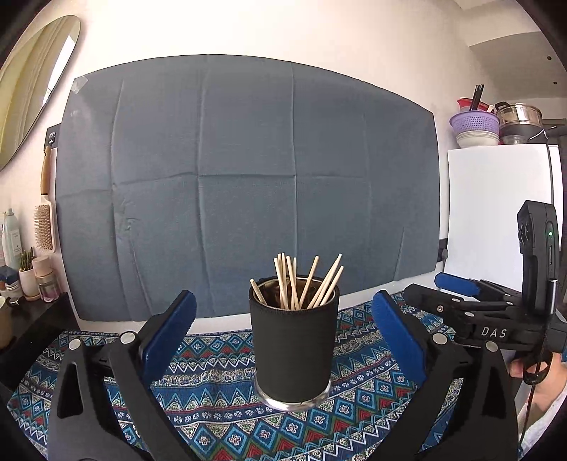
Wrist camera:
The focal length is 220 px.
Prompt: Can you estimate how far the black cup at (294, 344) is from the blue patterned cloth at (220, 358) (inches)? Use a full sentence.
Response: Between the blue patterned cloth at (220, 358) and the black cup at (294, 344), the distance is 7.5 inches.

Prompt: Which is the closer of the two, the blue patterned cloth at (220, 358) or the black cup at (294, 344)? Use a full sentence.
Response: In this photo, of the blue patterned cloth at (220, 358) and the black cup at (294, 344), the one closer to the camera is the black cup.

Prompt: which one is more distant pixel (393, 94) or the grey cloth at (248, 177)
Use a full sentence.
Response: Given pixel (393, 94) and the grey cloth at (248, 177), the farther one from the lens is pixel (393, 94).

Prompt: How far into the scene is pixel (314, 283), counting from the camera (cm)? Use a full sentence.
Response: Pixel (314, 283) lies at roughly 29.0 centimetres from the camera.

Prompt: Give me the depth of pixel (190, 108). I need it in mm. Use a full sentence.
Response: The distance between the lens and pixel (190, 108) is 377 millimetres.

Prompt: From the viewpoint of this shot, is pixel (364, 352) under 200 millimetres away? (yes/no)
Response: No

